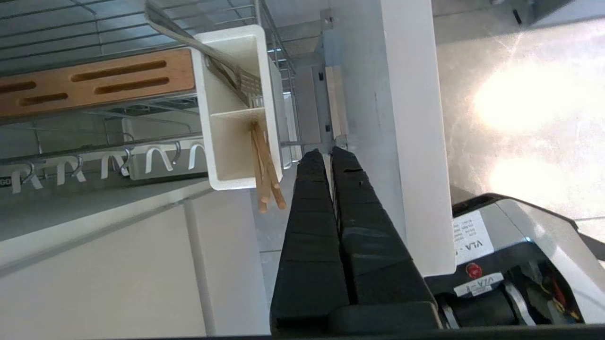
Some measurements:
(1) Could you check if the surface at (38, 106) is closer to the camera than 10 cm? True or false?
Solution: false
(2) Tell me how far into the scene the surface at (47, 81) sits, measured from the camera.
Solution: about 33.8 cm
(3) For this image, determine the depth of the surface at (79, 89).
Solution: about 33.9 cm
